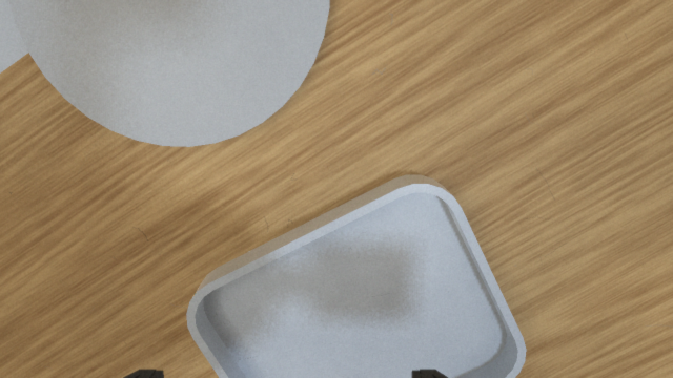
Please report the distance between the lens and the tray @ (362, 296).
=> About 17.8 cm.
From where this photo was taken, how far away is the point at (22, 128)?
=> About 16.4 cm.
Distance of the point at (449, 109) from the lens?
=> About 16.4 cm.
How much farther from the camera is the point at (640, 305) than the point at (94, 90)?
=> About 2.7 cm.
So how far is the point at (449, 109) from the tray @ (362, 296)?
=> About 7.6 cm.
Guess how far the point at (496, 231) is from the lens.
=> About 17.6 cm.
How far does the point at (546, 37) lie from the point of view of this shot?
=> About 15.9 cm.
